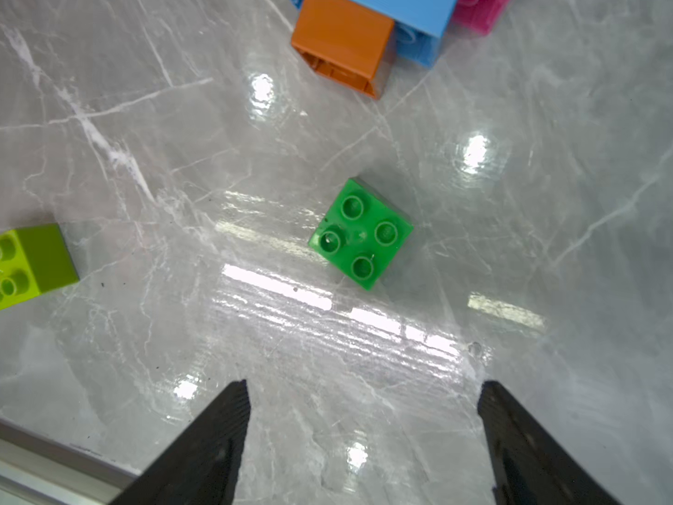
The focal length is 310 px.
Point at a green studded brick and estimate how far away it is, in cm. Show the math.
Location: (359, 234)
Endpoints: (336, 266), (384, 201)
Apparent size = √((384 - 336)² + (266 - 201)²) = 81 px
True size ≈ 3.2 cm
Distance = focal length · true size / apparent size = 310 · 3.2 / 81 = 12.2 cm
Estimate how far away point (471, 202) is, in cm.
13.7
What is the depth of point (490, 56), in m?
0.129
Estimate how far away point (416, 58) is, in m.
0.130
